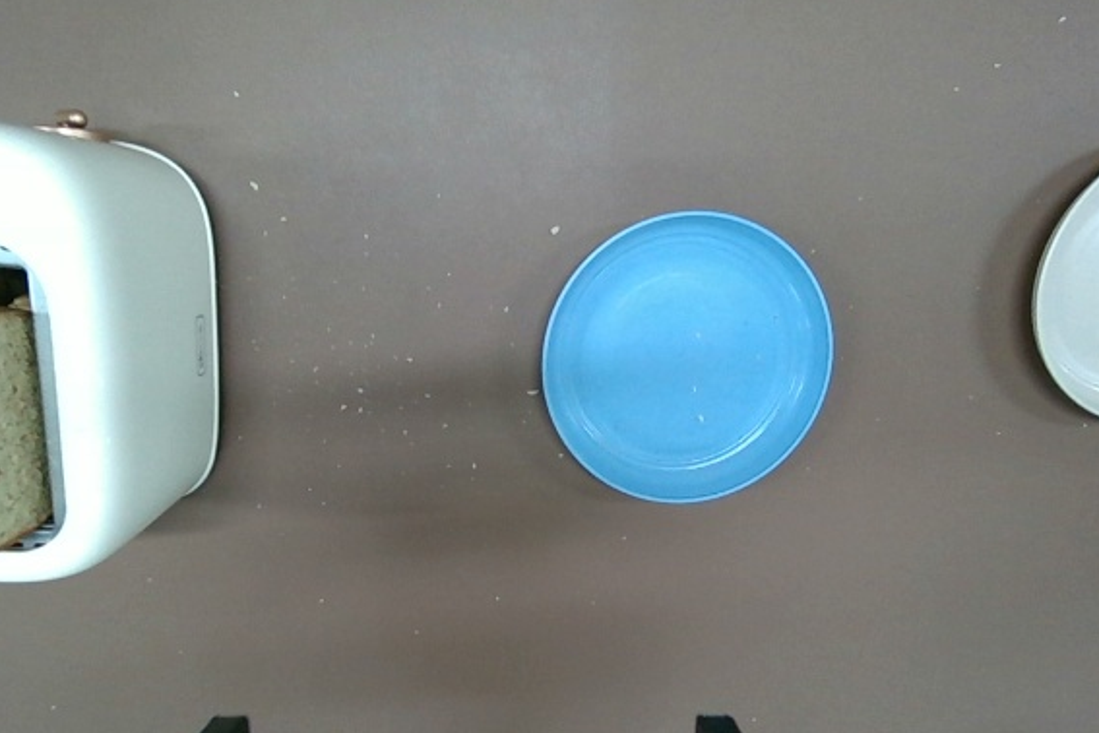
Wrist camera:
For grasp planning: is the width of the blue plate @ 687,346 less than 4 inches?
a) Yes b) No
b) No
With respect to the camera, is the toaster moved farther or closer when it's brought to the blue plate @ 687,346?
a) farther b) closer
a) farther
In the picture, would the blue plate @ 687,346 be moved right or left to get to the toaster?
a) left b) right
a) left
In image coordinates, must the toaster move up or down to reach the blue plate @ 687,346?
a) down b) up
a) down
